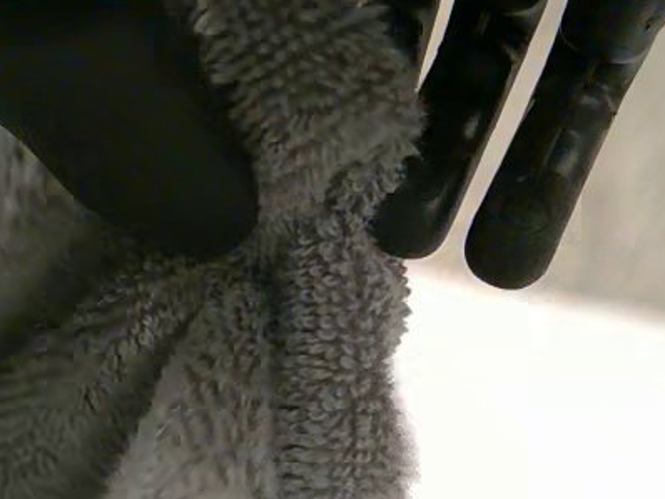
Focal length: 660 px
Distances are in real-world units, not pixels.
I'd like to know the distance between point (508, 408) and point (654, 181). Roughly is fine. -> 28 cm
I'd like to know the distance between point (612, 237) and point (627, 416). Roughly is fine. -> 24 cm
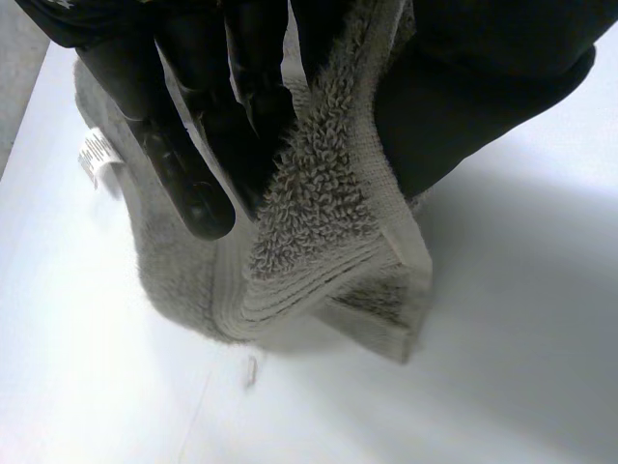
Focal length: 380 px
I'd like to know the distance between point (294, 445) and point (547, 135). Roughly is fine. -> 25 cm
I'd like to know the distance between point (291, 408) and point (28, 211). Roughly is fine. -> 43 cm
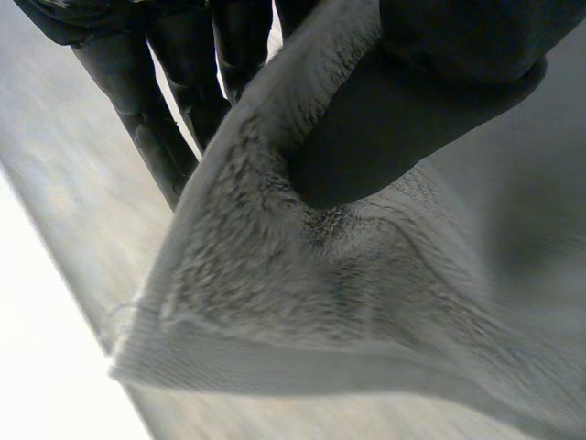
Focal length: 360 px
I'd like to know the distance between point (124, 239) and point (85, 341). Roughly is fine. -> 20 cm
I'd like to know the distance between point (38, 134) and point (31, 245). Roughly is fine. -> 24 cm
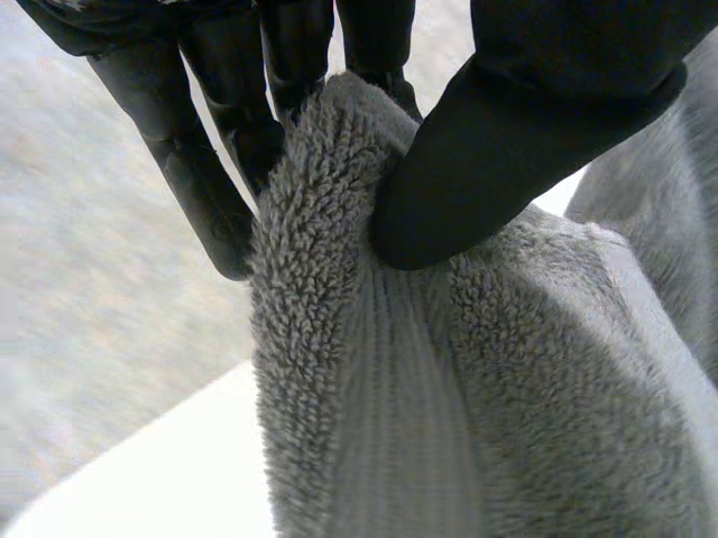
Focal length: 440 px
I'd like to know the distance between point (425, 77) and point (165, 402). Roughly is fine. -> 65 cm
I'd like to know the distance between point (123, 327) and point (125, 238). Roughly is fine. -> 13 cm
